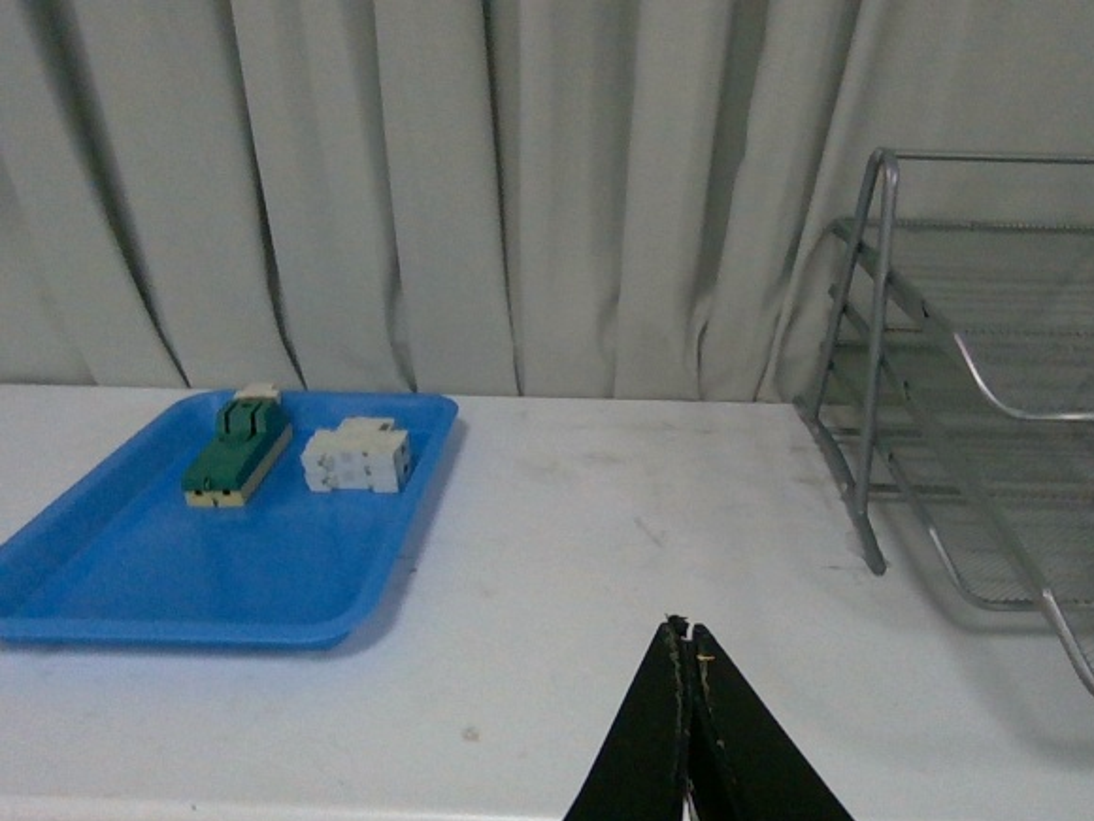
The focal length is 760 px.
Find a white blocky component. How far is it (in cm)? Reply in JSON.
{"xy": [363, 453], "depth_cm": 58.3}
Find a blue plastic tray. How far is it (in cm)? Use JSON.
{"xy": [119, 565], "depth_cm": 52.6}
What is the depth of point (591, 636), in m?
0.472
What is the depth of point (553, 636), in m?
0.471
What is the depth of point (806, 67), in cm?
57.2
